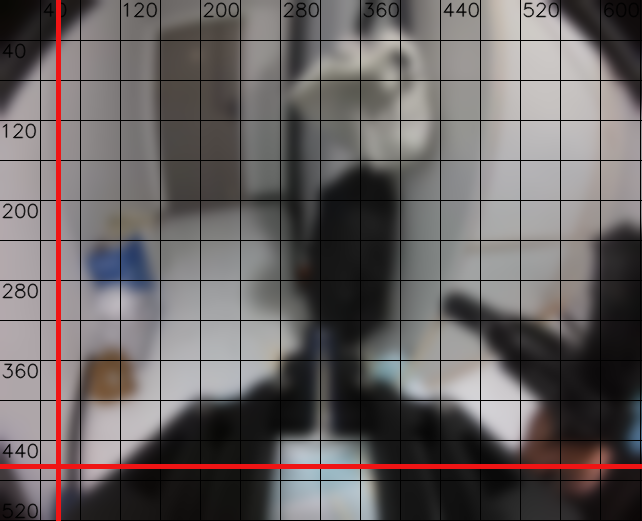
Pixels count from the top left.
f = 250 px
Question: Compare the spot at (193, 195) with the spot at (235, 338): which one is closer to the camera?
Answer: the spot at (235, 338)

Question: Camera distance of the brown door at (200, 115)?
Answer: roughly 1.72 m

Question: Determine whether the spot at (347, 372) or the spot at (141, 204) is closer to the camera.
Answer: the spot at (347, 372)

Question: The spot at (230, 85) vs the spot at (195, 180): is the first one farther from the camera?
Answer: no

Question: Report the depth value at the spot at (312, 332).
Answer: roughly 0.11 m

